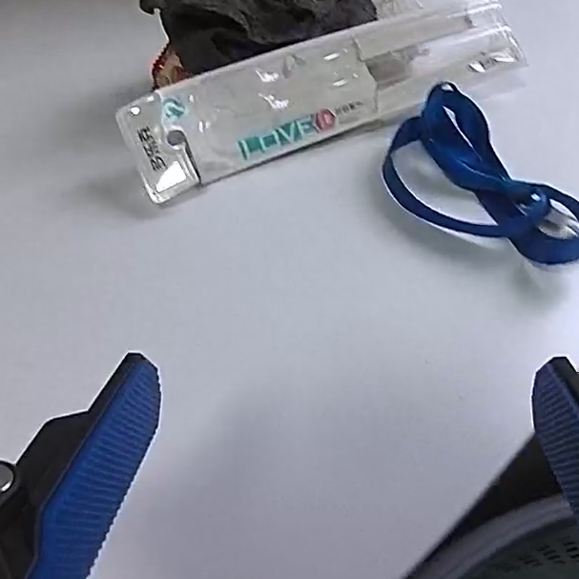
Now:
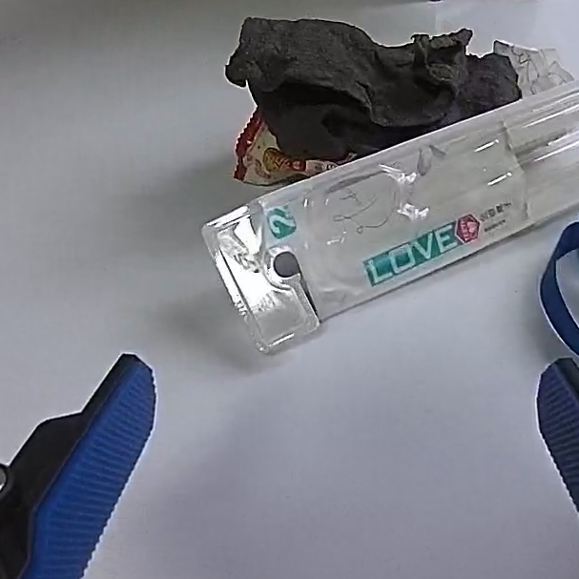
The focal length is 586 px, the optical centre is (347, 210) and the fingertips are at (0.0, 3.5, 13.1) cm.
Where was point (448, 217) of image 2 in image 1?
[308, 110]
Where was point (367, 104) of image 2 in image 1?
[245, 26]
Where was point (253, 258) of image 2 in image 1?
[151, 133]
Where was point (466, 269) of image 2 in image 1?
[323, 150]
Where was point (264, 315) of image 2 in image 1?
[158, 175]
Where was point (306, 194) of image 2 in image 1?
[193, 88]
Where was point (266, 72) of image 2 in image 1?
[168, 1]
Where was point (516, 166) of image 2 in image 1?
[366, 73]
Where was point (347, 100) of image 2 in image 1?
[230, 23]
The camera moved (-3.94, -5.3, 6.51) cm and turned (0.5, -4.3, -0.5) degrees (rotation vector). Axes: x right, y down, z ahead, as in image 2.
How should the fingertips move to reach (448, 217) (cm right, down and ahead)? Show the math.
In image 1: (308, 110)
Lens distortion: small
With the camera's turn undone = (308, 110) rotated by (-0.5, 4.3, 0.5) degrees = (353, 115)
Disparity in y = 115 − 217 = -102 px
Pixels from centre = 115 − 210 = -95 px
Depth = (focal length × move down − pixels from centre × move ahead) ÷ disparity = (586 × (-5.3) − (-95) × 6.51) ÷ (-102) = (-3105.8 − (-618.45)) ÷ (-102) = -2487.35 ÷ (-102) = 24.4 cm
Right of the camera = (x − centre x) × depth ÷ focal length = (448 − 347) × 24.4 ÷ 586 = 4.2 cm
Down from the camera = (y − centre y) × depth ÷ focal length = (217 − 210) × 24.4 ÷ 586 = 0.3 cm
From the fingertips = (right, down, depth) − fingertips = (4.2, 0.3, 24.4) − (0.0, 3.5, 13.1) = (4.2, -3.2, 11.3) cm
Between the fingers? no
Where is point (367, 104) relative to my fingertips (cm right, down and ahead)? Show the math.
In image 1: (245, 26)
Lens distortion: too large to triangulate
Depth by eye ≈ 24.0 cm
Right of the camera = (x − centre x) × depth ÷ focal length = (367 − 347) × 24.0 ÷ 586 = 0.8 cm
Down from the camera = (y − centre y) × depth ÷ focal length = (104 − 210) × 24.0 ÷ 586 = -4.3 cm
From the fingertips = (right, down, depth) − fingertips = (0.8, -4.3, 24.0) − (0.0, 3.5, 13.1) = (0.8, -7.8, 10.9) cm
Between the fingers? no
